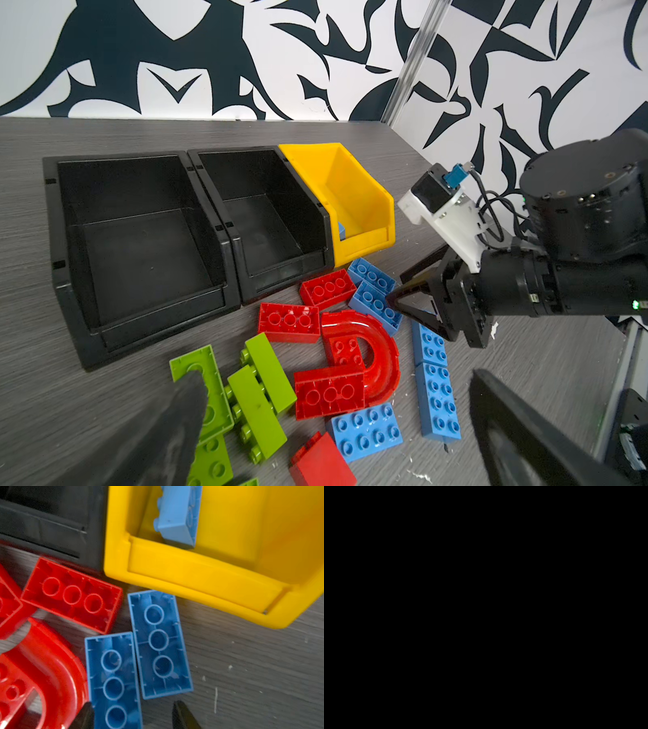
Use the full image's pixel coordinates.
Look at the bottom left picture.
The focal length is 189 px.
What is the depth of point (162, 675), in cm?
12.1
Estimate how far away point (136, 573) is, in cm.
11.8
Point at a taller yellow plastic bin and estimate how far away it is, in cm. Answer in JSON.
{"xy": [198, 572], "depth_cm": 11.2}
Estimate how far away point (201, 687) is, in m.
0.139
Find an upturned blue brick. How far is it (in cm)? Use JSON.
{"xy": [113, 680], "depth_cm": 12.2}
